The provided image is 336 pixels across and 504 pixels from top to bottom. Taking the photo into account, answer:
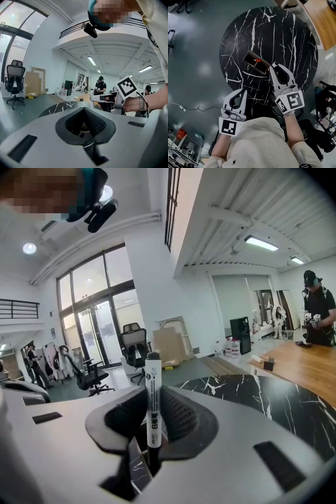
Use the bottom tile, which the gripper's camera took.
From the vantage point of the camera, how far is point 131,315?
3165 millimetres

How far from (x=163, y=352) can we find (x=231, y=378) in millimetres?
2446

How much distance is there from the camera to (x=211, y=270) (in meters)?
3.10

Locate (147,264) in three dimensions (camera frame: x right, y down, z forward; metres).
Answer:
(-0.592, -2.379, 2.795)

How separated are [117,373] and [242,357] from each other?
3852 millimetres

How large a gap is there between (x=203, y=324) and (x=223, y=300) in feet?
4.05

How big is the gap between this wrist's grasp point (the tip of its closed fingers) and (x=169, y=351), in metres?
2.83

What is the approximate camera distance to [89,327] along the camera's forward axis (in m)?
3.02

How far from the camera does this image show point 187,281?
3028 millimetres

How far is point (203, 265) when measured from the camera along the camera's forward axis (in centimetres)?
303.5

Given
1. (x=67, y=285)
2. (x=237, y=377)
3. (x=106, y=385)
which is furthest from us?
(x=67, y=285)

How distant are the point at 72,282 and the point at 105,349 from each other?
10.686 ft

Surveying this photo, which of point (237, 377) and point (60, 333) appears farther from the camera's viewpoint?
point (60, 333)

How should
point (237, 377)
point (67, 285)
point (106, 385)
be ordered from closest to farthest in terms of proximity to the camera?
point (237, 377) < point (106, 385) < point (67, 285)

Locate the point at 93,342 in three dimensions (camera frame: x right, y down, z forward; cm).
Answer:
(-278.0, 24.5, 309.0)

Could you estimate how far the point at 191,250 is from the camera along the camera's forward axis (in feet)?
6.88

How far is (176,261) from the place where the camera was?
2147 mm

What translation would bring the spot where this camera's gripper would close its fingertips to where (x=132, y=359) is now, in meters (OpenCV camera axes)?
(-0.692, 0.449, 1.822)

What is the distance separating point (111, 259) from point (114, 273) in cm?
69.2

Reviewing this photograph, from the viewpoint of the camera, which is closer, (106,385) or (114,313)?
(106,385)

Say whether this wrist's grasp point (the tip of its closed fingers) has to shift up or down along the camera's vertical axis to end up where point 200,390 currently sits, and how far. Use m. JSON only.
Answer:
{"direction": "down", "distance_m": 0.205}

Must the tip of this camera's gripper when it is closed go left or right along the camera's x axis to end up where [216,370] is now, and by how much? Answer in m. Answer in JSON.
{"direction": "right", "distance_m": 1.201}

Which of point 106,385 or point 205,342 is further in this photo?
point 205,342

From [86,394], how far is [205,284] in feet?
15.48

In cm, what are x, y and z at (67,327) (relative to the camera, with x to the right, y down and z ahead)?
(-412.3, -34.2, 288.4)

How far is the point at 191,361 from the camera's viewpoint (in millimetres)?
2878

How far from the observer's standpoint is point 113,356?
3.24m
